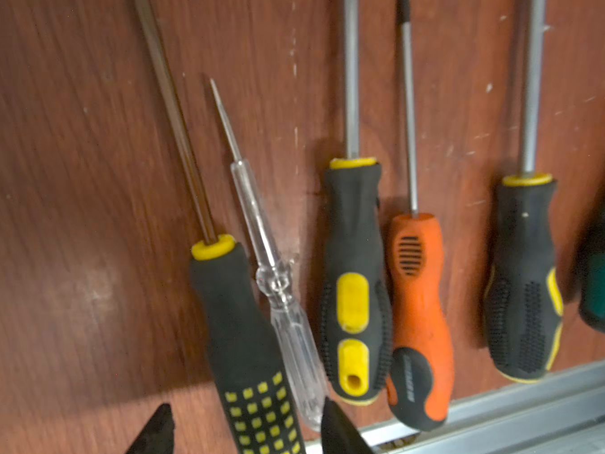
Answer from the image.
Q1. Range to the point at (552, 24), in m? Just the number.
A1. 0.134

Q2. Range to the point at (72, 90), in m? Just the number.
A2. 0.078

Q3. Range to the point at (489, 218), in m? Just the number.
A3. 0.148

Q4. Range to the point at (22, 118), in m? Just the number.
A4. 0.075

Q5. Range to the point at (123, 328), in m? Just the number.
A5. 0.099

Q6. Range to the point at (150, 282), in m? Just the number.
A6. 0.099

